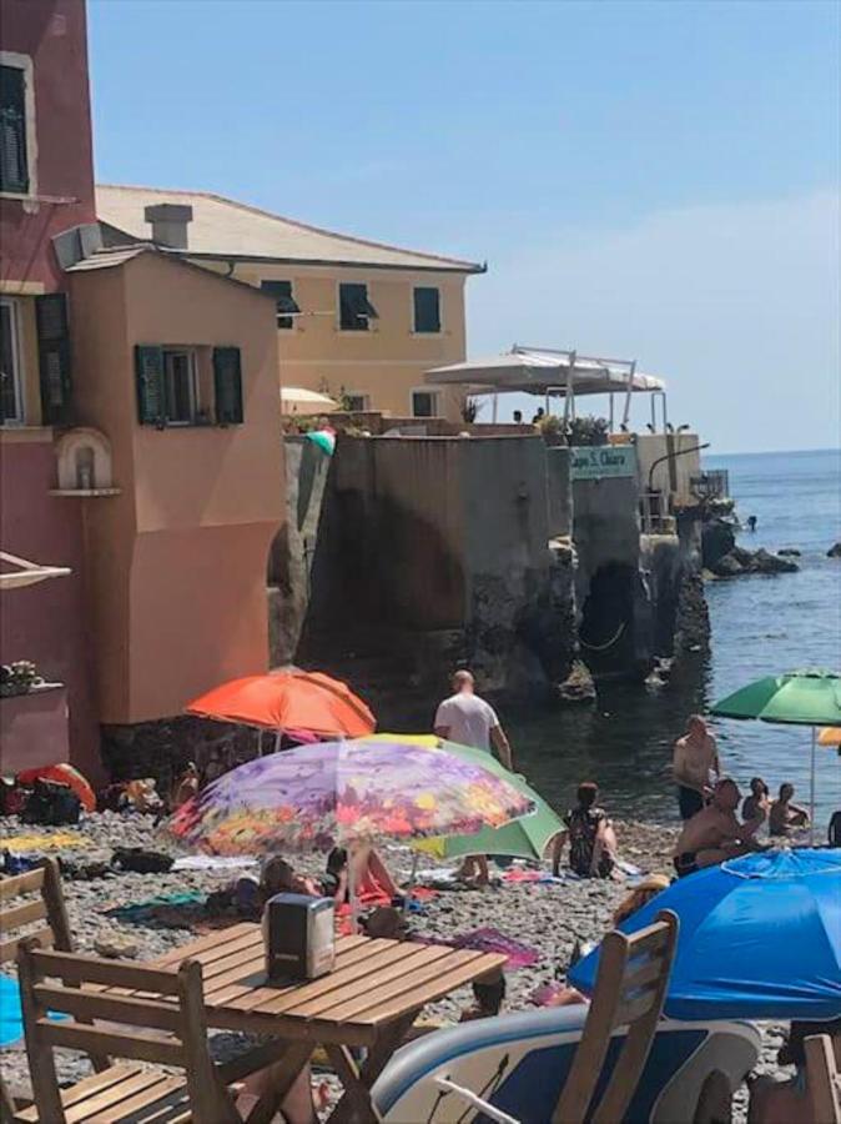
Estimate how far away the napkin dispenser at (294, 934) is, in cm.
549.2
